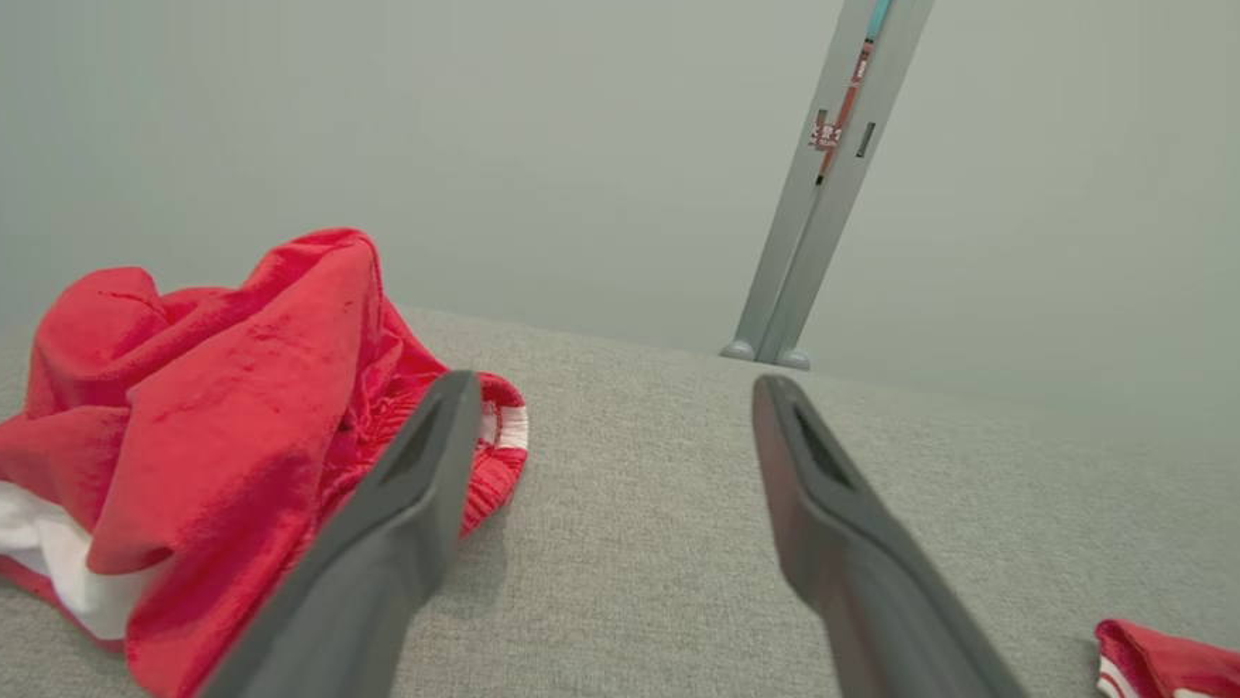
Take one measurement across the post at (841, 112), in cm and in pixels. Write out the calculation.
Physical size ≈ 8.0 cm
Endpoints: (809, 101), (885, 127)
Size in the image = sqrt((885 - 809)^2 + (127 - 101)^2) = 80 px
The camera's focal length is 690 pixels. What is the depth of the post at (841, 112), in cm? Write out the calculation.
Depth = focal length * physical size / size in the image = 690 * 8.0 / 80 = 69.0 cm
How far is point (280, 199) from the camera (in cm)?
69.8
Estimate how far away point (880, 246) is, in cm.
73.0
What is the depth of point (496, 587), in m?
0.256
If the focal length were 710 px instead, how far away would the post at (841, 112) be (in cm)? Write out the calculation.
Depth = focal length * physical size / size in the image = 710 * 8.0 / 80 = 71.0 cm
